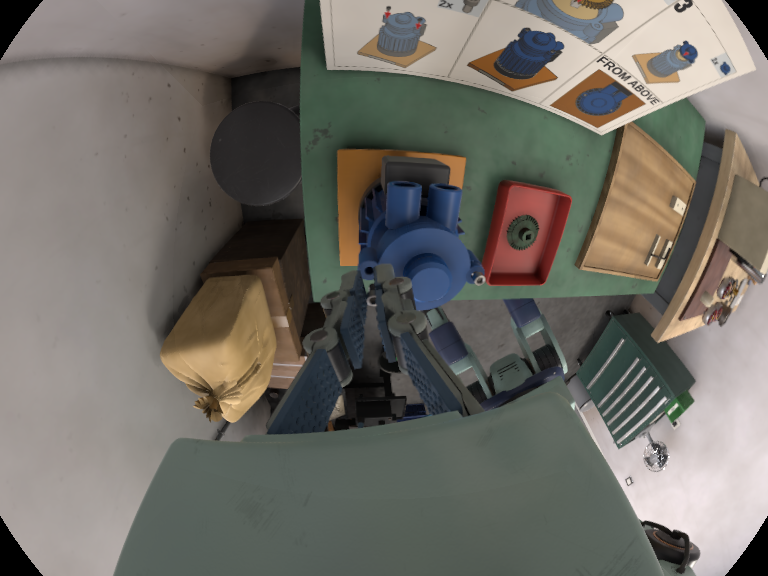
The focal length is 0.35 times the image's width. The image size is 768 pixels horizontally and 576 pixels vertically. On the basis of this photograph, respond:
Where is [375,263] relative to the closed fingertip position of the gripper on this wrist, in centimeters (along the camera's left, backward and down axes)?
(-0.2, -3.3, -2.3)

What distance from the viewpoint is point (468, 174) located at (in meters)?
0.33

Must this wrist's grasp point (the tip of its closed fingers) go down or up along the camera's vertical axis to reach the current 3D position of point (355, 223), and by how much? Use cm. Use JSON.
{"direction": "up", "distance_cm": 8.9}

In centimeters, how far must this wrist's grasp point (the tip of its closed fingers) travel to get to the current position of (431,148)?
24.0

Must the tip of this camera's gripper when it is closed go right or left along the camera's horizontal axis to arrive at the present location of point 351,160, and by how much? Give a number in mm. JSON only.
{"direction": "left", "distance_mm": 30}

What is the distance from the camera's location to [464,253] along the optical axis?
203mm

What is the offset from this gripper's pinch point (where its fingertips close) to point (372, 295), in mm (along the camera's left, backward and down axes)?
(-1, -11, 0)

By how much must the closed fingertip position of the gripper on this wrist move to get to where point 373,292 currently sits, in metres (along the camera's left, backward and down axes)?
(-0.001, -0.014, -0.002)

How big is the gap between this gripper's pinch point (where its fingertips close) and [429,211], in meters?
0.09

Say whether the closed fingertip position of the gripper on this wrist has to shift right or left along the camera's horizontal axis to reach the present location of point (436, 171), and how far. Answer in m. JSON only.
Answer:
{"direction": "right", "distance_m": 0.056}

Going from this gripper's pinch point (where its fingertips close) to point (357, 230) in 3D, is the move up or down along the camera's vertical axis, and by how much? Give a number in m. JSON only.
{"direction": "up", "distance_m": 0.081}

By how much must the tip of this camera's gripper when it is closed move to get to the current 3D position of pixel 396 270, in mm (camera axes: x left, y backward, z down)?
(-18, -38, -18)

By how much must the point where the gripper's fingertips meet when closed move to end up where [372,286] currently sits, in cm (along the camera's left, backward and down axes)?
(0.0, -2.3, -0.6)

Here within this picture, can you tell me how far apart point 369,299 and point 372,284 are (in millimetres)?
16

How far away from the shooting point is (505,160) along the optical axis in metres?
0.32

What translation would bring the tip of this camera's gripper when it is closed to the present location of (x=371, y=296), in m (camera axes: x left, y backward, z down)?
(0.000, -0.012, 0.001)

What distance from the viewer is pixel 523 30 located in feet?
0.47

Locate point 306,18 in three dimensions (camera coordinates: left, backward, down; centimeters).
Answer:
(9.3, -19.6, -32.3)
